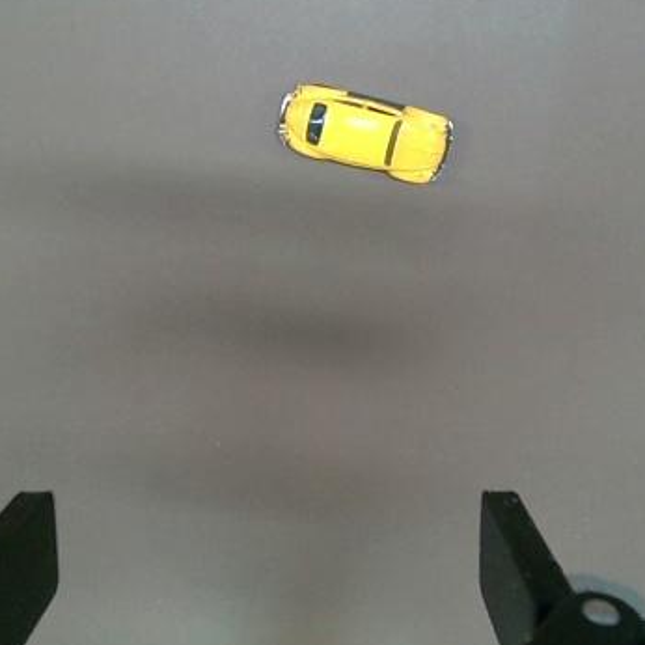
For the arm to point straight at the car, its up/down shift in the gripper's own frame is 98 mm up.
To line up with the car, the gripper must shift right.
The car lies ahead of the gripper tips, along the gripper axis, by 296 mm.
